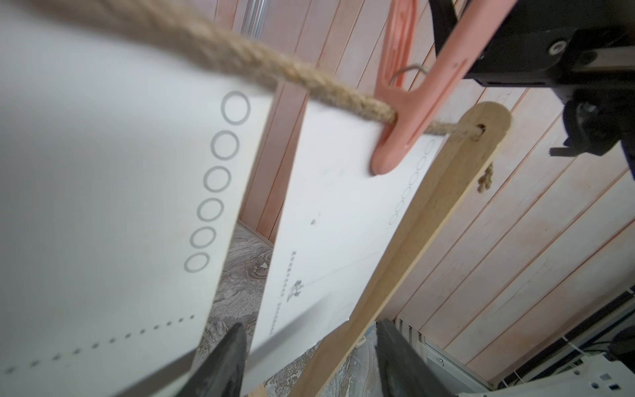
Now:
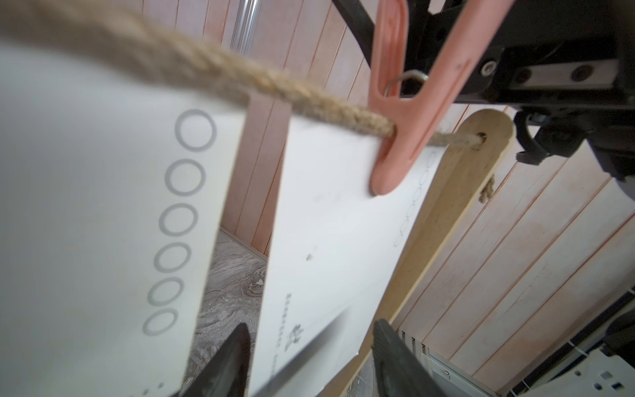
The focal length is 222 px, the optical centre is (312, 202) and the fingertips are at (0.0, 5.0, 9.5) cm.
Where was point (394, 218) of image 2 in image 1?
[390, 197]
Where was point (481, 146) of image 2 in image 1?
[479, 137]
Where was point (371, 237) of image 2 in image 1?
[371, 215]
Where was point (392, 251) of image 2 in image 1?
[386, 228]
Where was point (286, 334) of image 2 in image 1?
[289, 286]
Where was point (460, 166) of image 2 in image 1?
[459, 155]
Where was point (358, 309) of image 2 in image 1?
[352, 277]
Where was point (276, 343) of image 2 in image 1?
[281, 293]
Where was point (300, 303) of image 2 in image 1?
[302, 262]
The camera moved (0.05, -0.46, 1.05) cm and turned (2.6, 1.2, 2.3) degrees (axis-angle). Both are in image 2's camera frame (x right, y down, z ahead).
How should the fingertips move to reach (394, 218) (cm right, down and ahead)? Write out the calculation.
Same point in image 1: (390, 197)
Lens distortion: small, but non-square pixels can throw off triangulation
Estimated depth ≈ 10.1 cm
Right of the camera = (x - centre x) · depth / focal length = (394 - 312) · 10.1 / 222 = 3.7 cm
Down from the camera = (y - centre y) · depth / focal length = (218 - 202) · 10.1 / 222 = 0.7 cm
Offset = (right, down, depth) - fingertips = (3.7, 0.7, 10.1) - (0.0, 5.0, 9.5) = (3.7, -4.3, 0.6) cm
Would closing now pinch that exact spot? no
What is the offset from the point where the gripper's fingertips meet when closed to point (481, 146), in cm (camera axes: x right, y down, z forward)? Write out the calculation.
Same point in image 1: (479, 137)
Lens distortion: small
With the camera's turn undone = (479, 137) rotated by (-2.6, -1.2, -2.3) degrees = (467, 142)
Disparity in x = 467 - 481 = -14 px
Pixels from centre = 467 - 312 = 155 px
Depth = (focal length · move right - pixels from centre · move ahead) / disparity = (222 · 0.05 - 155 · 1.05) / (-14) = (11.1 - 162.75) / (-14) = -151.65 / (-14) = 10.8 cm
Right of the camera = (x - centre x) · depth / focal length = (481 - 312) · 10.8 / 222 = 8.2 cm
Down from the camera = (y - centre y) · depth / focal length = (146 - 202) · 10.8 / 222 = -2.7 cm
Offset = (right, down, depth) - fingertips = (8.2, -2.7, 10.8) - (0.0, 5.0, 9.5) = (8.2, -7.7, 1.3) cm
Would closing now pinch that exact spot? no
